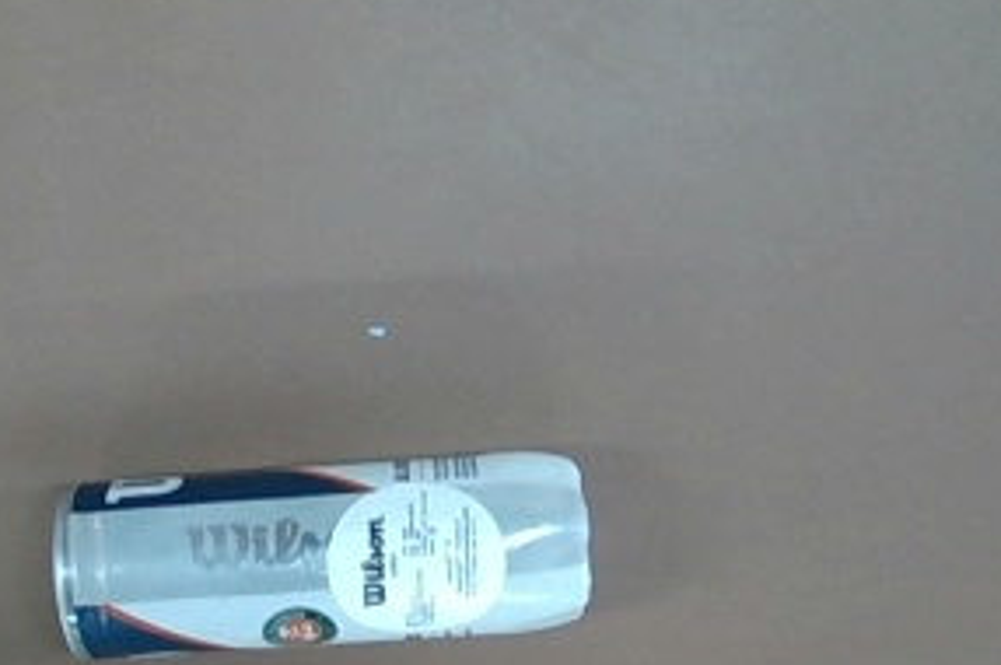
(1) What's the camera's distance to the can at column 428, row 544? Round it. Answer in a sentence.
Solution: That's 21 inches.
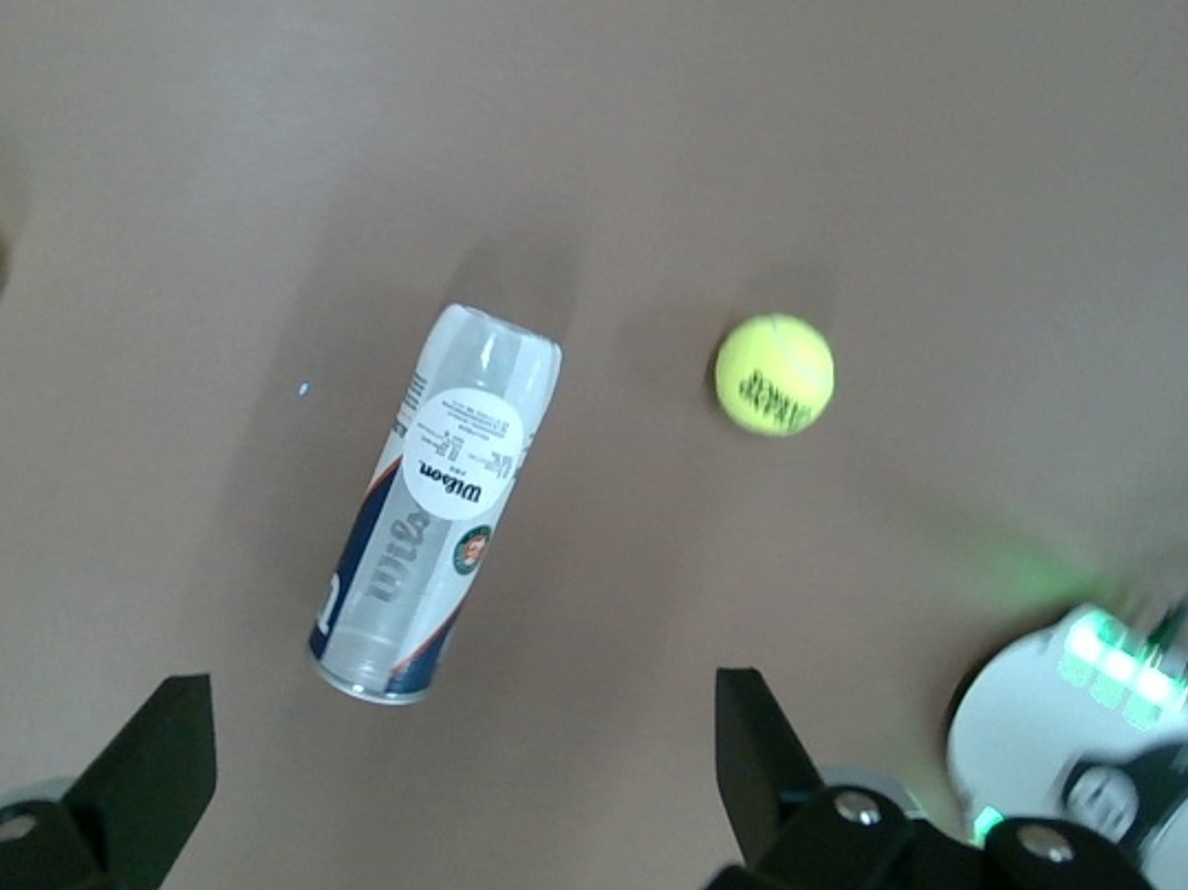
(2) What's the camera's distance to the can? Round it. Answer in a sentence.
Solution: That's 17 inches.
